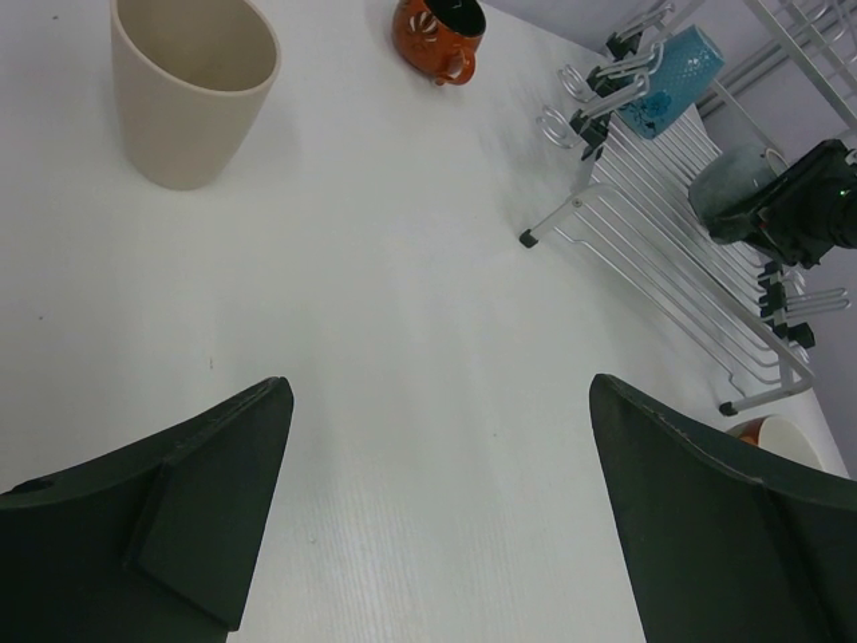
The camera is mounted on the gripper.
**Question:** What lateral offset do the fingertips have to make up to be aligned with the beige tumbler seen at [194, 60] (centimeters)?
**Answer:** Left by 14.6 centimeters

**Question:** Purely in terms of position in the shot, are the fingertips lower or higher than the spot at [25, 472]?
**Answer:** Higher

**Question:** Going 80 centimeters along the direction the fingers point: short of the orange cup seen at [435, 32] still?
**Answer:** No

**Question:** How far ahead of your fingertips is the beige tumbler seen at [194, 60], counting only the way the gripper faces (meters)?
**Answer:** 0.234 meters

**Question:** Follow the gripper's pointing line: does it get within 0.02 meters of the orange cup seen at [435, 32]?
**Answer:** No

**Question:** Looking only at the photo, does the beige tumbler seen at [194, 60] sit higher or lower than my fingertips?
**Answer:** Higher

